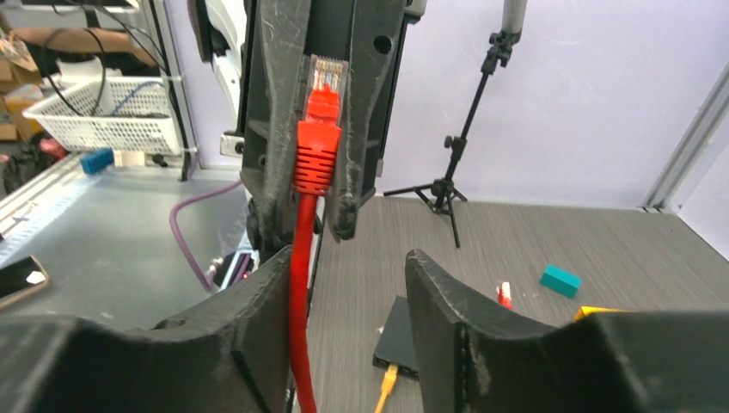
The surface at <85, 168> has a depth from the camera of 29.6 inches.
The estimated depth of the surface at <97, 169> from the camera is 30.2 inches.
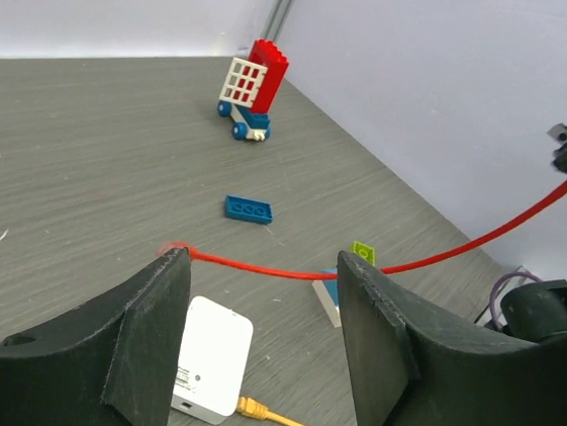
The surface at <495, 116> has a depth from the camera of 29.8 inches.
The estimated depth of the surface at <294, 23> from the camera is 38.3 inches.
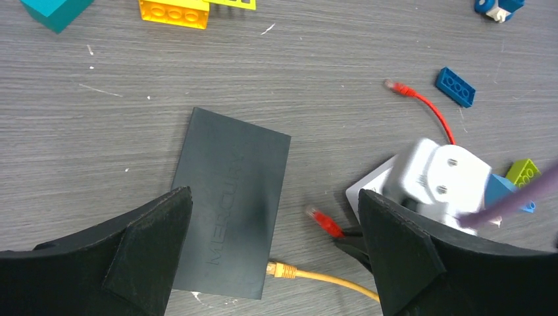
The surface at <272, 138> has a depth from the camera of 11.1 inches.
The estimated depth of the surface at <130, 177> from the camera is 10.1 inches.
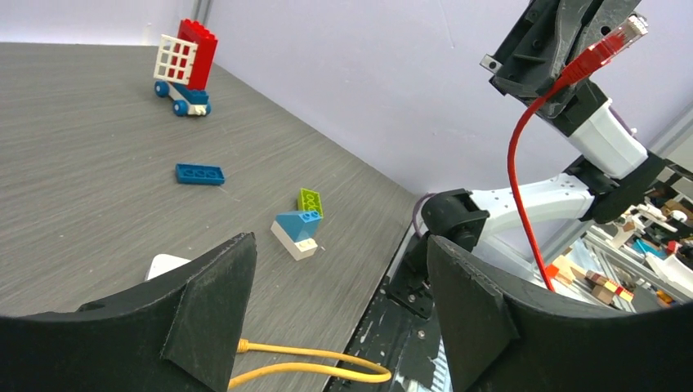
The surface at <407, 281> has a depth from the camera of 21.1 inches.
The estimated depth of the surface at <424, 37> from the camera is 28.9 inches.
